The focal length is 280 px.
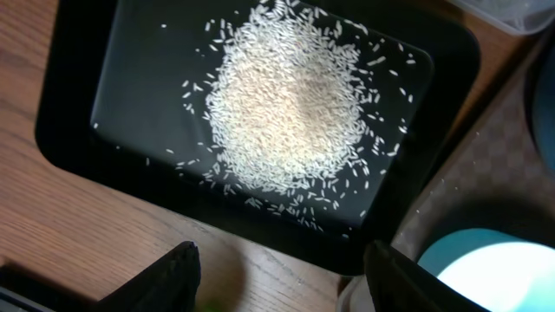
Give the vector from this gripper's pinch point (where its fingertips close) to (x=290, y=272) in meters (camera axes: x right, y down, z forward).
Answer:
(0.010, 0.073, 0.163)

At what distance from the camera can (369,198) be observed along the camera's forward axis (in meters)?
0.235

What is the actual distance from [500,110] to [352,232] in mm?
150

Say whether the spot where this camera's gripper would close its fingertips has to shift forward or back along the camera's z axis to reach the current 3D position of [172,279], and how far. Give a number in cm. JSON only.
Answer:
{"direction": "back", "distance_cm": 1.9}

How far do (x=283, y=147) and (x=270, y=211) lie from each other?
0.187 ft

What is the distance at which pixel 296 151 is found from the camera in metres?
0.227

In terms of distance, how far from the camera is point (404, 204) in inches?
7.96

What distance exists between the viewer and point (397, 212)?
207 millimetres

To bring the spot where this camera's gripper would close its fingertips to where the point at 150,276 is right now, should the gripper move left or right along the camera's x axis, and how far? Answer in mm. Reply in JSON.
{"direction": "left", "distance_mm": 31}

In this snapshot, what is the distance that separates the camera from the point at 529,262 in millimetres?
232

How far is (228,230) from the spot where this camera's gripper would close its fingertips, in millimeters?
115

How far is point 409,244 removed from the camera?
241 millimetres

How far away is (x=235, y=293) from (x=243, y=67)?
206 millimetres

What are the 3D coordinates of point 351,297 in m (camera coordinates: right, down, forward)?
(0.066, 0.129, 0.256)

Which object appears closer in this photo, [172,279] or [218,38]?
[172,279]

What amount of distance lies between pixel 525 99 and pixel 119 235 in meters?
0.360

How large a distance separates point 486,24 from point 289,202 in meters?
0.202

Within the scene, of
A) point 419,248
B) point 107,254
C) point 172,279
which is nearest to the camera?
point 172,279

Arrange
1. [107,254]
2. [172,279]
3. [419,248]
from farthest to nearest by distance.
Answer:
[107,254] → [419,248] → [172,279]

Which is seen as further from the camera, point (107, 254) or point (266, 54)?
point (107, 254)

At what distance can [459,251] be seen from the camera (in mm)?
205

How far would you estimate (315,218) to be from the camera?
242 millimetres

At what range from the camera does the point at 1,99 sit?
0.240 metres

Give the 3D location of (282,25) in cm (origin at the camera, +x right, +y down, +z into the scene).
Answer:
(0.2, -9.9, 21.2)

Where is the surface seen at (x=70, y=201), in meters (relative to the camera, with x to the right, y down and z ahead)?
(-0.192, 0.041, 0.256)

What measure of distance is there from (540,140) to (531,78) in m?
0.047

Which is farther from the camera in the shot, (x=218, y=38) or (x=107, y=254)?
(x=107, y=254)
